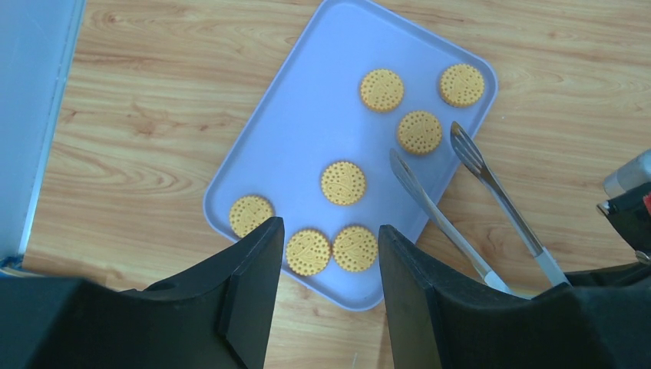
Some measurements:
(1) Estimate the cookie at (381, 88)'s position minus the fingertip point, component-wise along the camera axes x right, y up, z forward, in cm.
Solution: [5.6, 12.8, 21.8]
